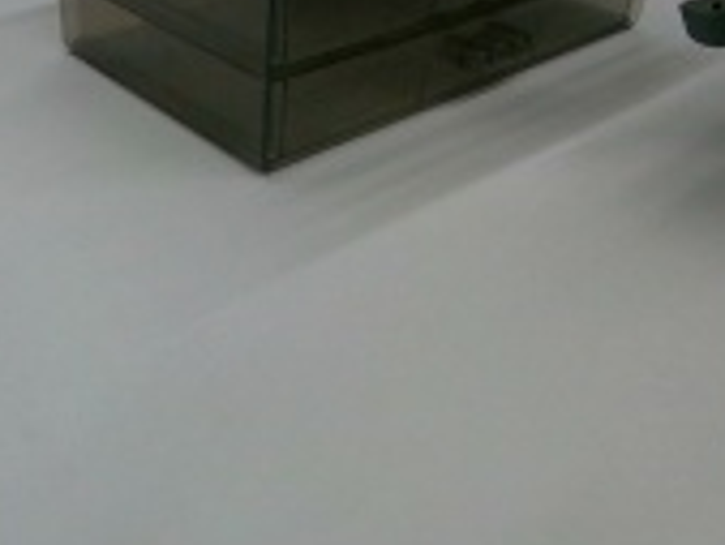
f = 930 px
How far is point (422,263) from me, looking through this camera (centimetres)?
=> 29.5 centimetres
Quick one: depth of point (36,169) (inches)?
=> 12.4 inches
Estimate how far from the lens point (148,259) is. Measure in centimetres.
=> 28.1 centimetres
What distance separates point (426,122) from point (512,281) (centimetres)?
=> 10.3 centimetres
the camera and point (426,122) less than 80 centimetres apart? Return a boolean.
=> true
